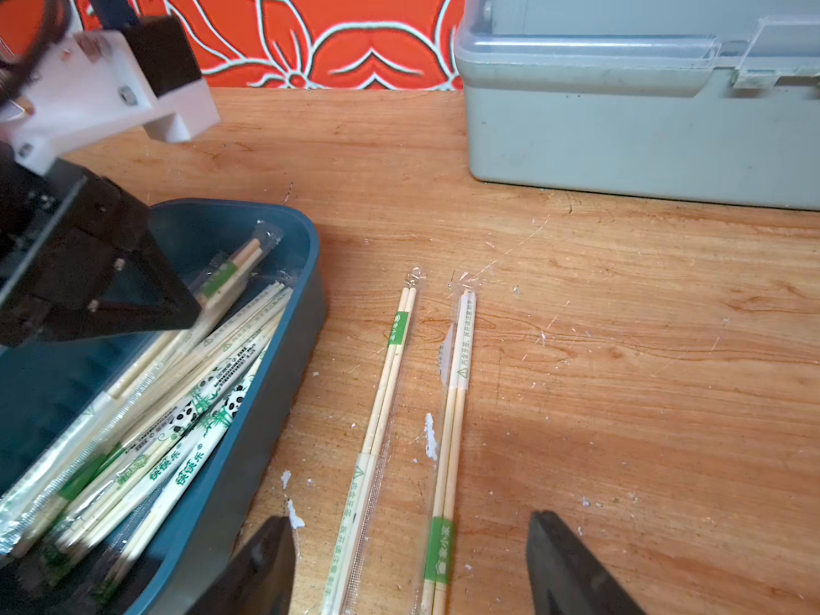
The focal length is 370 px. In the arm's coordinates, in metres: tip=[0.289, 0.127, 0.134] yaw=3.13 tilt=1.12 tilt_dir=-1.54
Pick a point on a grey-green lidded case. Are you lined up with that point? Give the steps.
Grey-green lidded case: at (695, 130)
Spot straight below the gripper: (432, 580)
Gap right in the image ≈ 0.197 m
Gap up in the image ≈ 0.244 m
Image right, in the arm's axes = (cos(yaw), sin(yaw)) = (cos(3.13), sin(3.13)) = (-1.000, 0.012)
Image up, in the arm's axes = (-sin(yaw), cos(yaw)) = (-0.012, -1.000)
Move = gap right · image right + gap up · image up = 0.197 · (-1.000, 0.012) + 0.244 · (-0.012, -1.000) = (-0.200, -0.242) m
Goal = tip + move = (0.289, 0.127) + (-0.200, -0.242) = (0.089, -0.115) m
Distance to move = √((-0.200)² + (-0.242)²) = 0.314 m
Lined up (within 0.02 m)? 0.314 ≥ 0.02, so no
